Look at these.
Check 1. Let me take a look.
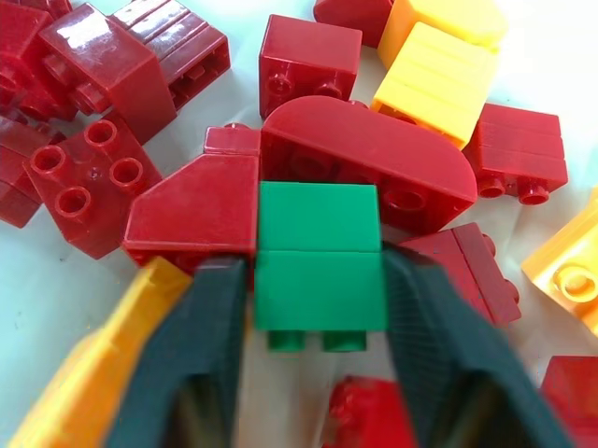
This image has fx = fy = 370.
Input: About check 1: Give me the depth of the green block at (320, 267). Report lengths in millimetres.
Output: 88 mm
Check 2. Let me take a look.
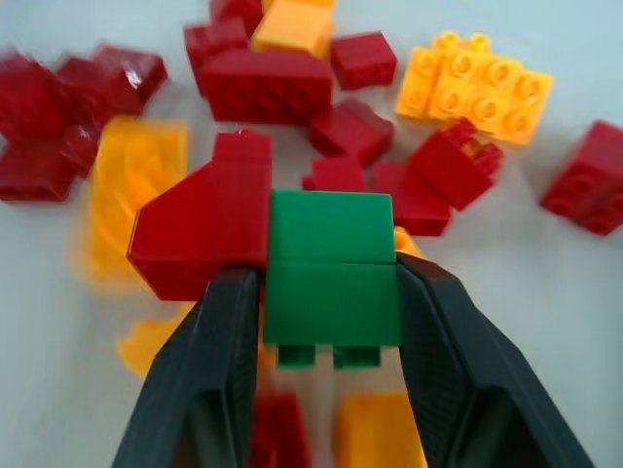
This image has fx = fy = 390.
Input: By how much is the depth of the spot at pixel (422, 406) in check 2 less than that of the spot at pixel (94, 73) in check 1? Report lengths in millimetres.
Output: 24 mm
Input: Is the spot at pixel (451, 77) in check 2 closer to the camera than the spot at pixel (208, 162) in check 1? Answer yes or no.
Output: no
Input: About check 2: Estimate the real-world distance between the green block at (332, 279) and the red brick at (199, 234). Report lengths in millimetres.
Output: 33 mm
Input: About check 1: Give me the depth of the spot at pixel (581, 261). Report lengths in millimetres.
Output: 91 mm
